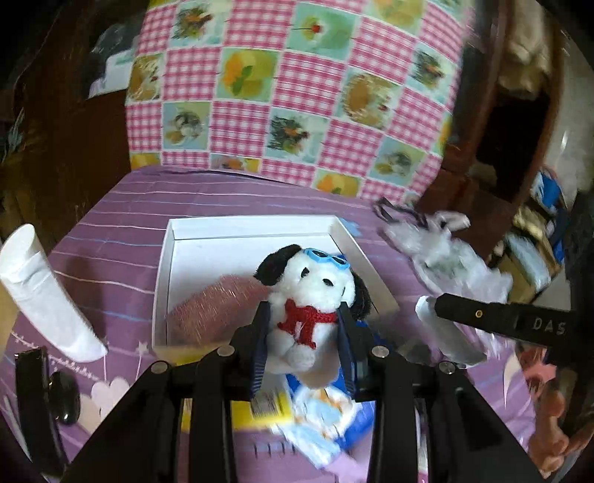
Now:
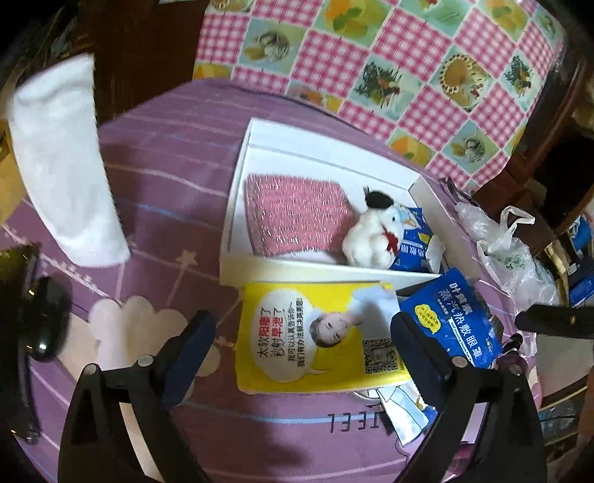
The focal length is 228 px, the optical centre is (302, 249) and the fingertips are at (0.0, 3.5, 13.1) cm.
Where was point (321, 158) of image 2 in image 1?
[237, 234]
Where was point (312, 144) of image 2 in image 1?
[226, 225]
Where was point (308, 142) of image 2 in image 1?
[223, 224]
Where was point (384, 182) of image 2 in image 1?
[301, 235]
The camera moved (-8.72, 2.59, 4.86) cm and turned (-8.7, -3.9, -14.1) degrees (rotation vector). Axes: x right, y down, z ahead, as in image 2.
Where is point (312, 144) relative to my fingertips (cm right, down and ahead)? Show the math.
Same point in image 1: (226, 225)
Lens distortion: too large to triangulate
Depth ~ 26.9 cm
Right of the camera ~ 1.3 cm
Down from the camera ~ -13.3 cm
From the fingertips = (right, down, depth) - fingertips = (1.3, -13.3, 26.9) - (0.0, 3.5, 13.1) = (1.3, -16.8, 13.8) cm
Is that point where the fingertips would close? no
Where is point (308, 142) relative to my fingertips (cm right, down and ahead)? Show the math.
Same point in image 1: (223, 224)
Lens distortion: too large to triangulate
Depth ~ 26.6 cm
Right of the camera ~ 0.8 cm
Down from the camera ~ -13.5 cm
From the fingertips = (right, down, depth) - fingertips = (0.8, -13.5, 26.6) - (0.0, 3.5, 13.1) = (0.8, -17.0, 13.5) cm
Is that point where the fingertips would close? no
